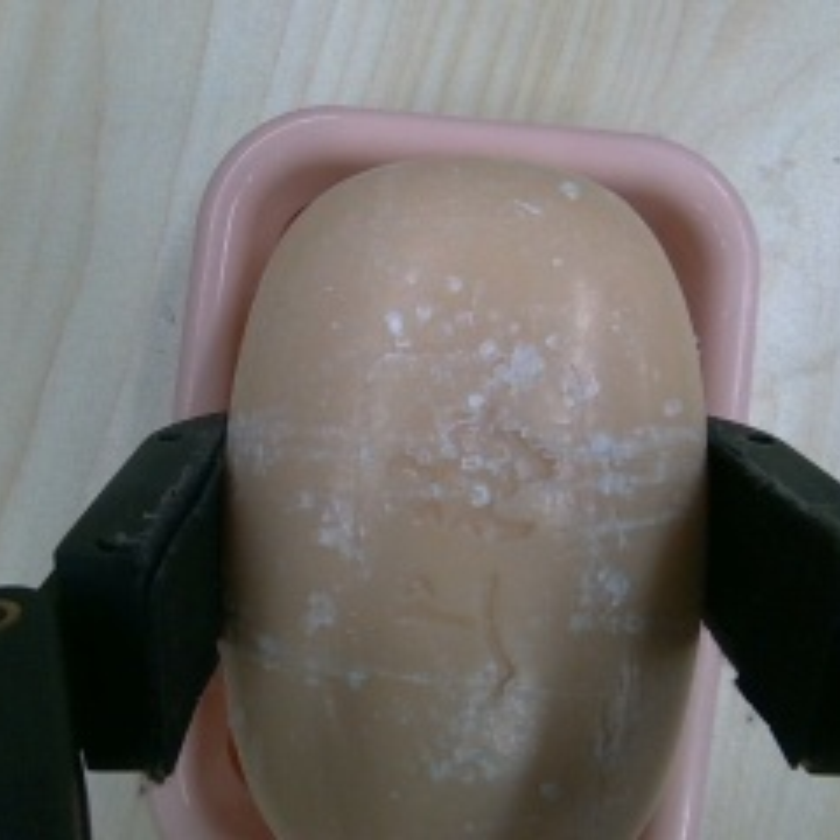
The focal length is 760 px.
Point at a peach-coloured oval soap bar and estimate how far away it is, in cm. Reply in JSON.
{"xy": [467, 428], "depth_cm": 7.4}
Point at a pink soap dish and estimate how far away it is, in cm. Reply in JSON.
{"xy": [313, 148], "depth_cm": 11.8}
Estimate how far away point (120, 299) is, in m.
0.15
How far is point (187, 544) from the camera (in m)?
0.07
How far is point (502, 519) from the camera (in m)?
0.07
